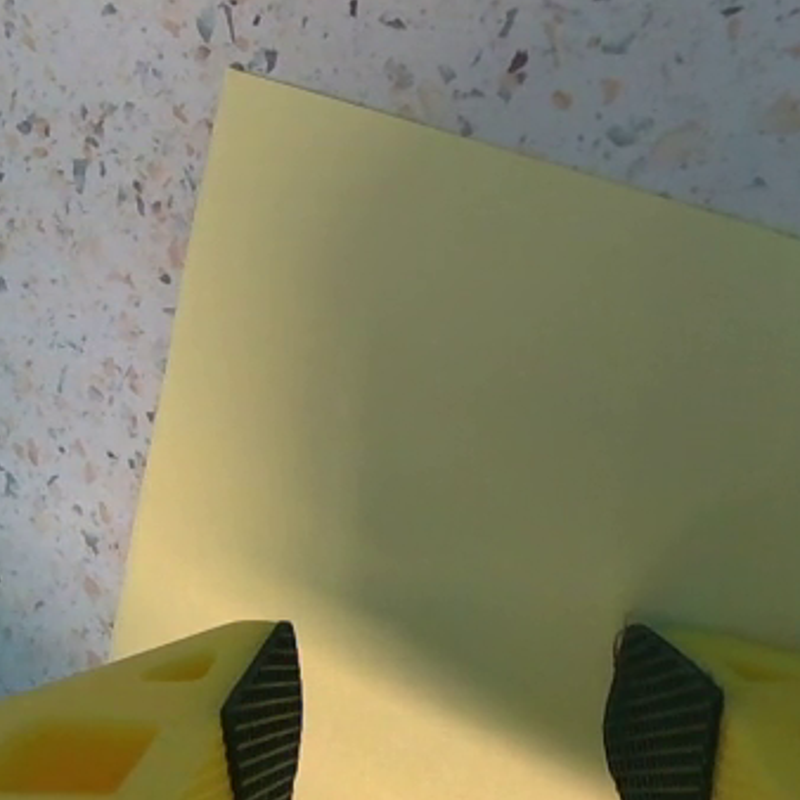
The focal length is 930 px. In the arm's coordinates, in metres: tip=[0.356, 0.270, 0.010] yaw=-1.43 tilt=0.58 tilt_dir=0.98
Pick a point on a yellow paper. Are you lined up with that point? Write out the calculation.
Yellow paper: pixel (498, 401)
Spot straight below the gripper: (496, 647)
Error right in the picture ≈ 0.001 m
Error up in the picture ≈ 0.026 m
Picture right, in the arm's axes = (cos(yaw), sin(yaw)) = (cos(-1.43), sin(-1.43)) = (0.140, -0.990)
Picture up, in the arm's axes = (-sin(yaw), cos(yaw)) = (0.990, 0.140)
Move = error right · picture right + error up · picture up = 0.001 · (0.140, -0.990) + 0.026 · (0.990, 0.140) = (0.026, 0.003) m
Goal = tip + move = (0.356, 0.270) + (0.026, 0.003) = (0.382, 0.273) m
Length of the move = √(0.026² + 0.003²) = 0.026 m
Lined up (within 0.02 m)? 0.026 ≥ 0.02, so no
